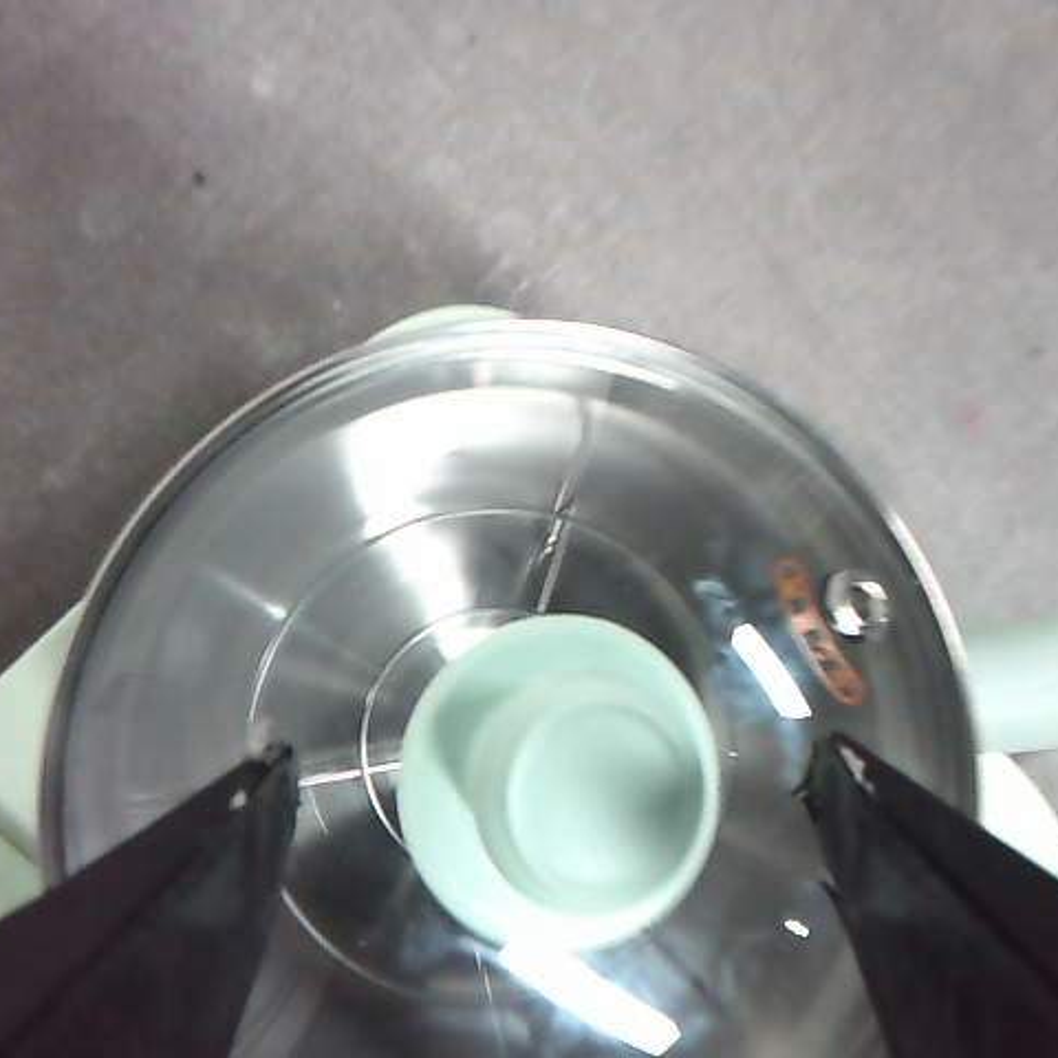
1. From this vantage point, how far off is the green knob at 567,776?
128 millimeters
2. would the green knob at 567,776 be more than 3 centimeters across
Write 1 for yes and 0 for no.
1
